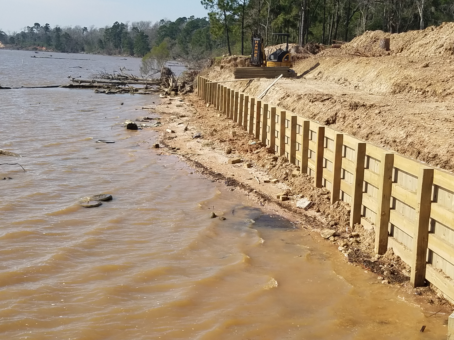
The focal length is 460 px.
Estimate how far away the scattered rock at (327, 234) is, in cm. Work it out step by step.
Endpoints: (320, 233), (335, 233)
Physical size ≈ 25.3 cm
Size in the image = 335 − 320 = 15 px
Distance = focal length × physical size / size in the image = 460 × 25.3 / 15 = 775.9 cm
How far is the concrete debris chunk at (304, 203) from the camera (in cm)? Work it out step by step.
Endpoints: (296, 203), (312, 203)
Physical size ≈ 32.0 cm
Size in the image = 312 − 296 = 16 px
Distance = focal length × physical size / size in the image = 460 × 32.0 / 16 = 920.0 cm
